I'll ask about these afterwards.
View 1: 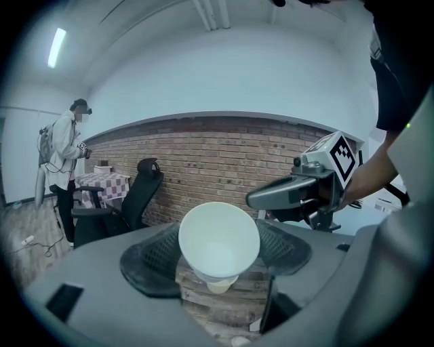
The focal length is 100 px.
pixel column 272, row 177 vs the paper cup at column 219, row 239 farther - Pixel column 272, row 177
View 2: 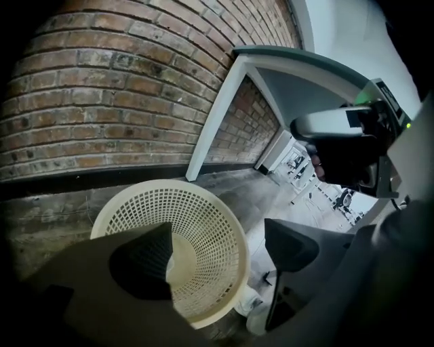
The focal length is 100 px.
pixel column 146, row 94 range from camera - 0.255 m
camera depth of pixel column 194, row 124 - 0.467 m
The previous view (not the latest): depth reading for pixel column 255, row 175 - 0.883 m
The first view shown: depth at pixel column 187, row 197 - 1.019 m
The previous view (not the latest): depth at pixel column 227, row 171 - 0.923 m
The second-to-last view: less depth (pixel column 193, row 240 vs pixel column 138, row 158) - Pixel column 193, row 240
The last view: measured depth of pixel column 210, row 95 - 0.411 m
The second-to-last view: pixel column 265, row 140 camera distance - 0.840 m
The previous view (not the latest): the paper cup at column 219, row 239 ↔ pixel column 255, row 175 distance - 0.865 m
